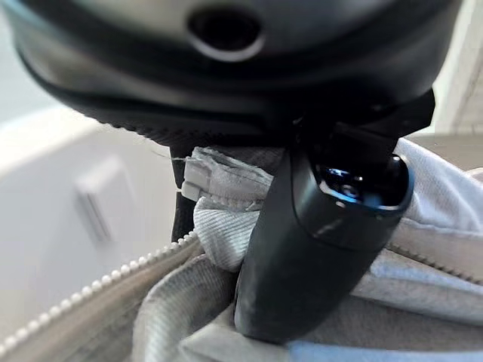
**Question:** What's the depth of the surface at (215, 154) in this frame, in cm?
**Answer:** About 8.3 centimetres.

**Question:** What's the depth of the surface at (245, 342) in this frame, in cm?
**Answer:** About 9.5 centimetres.

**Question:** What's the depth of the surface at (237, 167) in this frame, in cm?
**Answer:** About 8.2 centimetres.

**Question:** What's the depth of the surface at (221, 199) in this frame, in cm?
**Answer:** About 8.6 centimetres.

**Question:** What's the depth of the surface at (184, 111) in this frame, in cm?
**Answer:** About 6.3 centimetres.

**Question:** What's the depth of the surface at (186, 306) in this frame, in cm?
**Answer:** About 9.6 centimetres.

